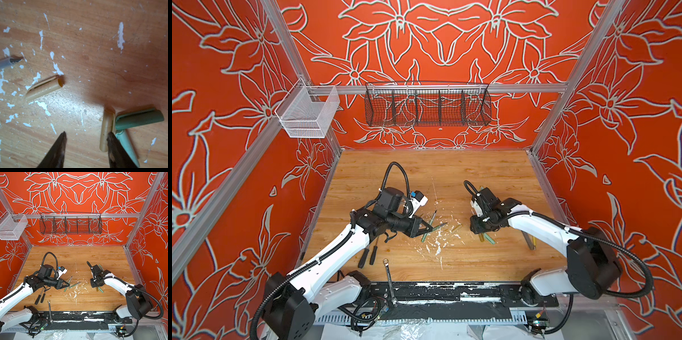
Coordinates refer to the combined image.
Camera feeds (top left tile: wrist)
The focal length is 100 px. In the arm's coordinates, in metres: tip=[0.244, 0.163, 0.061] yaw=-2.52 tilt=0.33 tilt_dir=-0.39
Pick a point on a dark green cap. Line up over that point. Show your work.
Dark green cap: pixel (139, 119)
Where the gripper would land: (91, 113)
Gap right in the picture: about 0.062 m
Gap up in the picture: about 0.002 m
Picture right, in the arm's axes = (cos(yaw), sin(yaw)) = (cos(-2.52), sin(-2.52)) = (-0.813, -0.582)
Picture up, in the arm's axes = (-sin(yaw), cos(yaw)) = (0.582, -0.813)
Move = gap right * picture right + gap up * picture up = 0.062 * (-0.813, -0.582) + 0.002 * (0.582, -0.813) = (-0.049, -0.038) m
Goal = tip + move = (0.244, 0.163) + (-0.049, -0.038) = (0.195, 0.125) m
Length of the move = sqrt((-0.049)^2 + (-0.038)^2) = 0.062 m
Already lined up (within 0.02 m)? 0.062 >= 0.02, so no
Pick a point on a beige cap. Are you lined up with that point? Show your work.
Beige cap: pixel (105, 129)
Where the gripper would land: (91, 113)
Gap right in the picture: about 0.021 m
Gap up in the picture: about -0.017 m
Picture right, in the arm's axes = (cos(yaw), sin(yaw)) = (cos(-2.52), sin(-2.52)) = (-0.813, -0.582)
Picture up, in the arm's axes = (-sin(yaw), cos(yaw)) = (0.582, -0.813)
Move = gap right * picture right + gap up * picture up = 0.021 * (-0.813, -0.582) + (-0.017) * (0.582, -0.813) = (-0.027, 0.002) m
Goal = tip + move = (0.244, 0.163) + (-0.027, 0.002) = (0.217, 0.165) m
Length of the move = sqrt((-0.027)^2 + 0.002^2) = 0.027 m
Lined up (within 0.02 m)? 0.027 >= 0.02, so no
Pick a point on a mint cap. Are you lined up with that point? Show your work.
Mint cap: pixel (126, 145)
Where the gripper would land: (91, 113)
Gap right in the picture: about 0.049 m
Gap up in the picture: about -0.035 m
Picture right, in the arm's axes = (cos(yaw), sin(yaw)) = (cos(-2.52), sin(-2.52)) = (-0.813, -0.582)
Picture up, in the arm's axes = (-sin(yaw), cos(yaw)) = (0.582, -0.813)
Move = gap right * picture right + gap up * picture up = 0.049 * (-0.813, -0.582) + (-0.035) * (0.582, -0.813) = (-0.060, 0.000) m
Goal = tip + move = (0.244, 0.163) + (-0.060, 0.000) = (0.184, 0.163) m
Length of the move = sqrt((-0.060)^2 + 0.000^2) = 0.060 m
Lined up (within 0.02 m)? 0.060 >= 0.02, so no
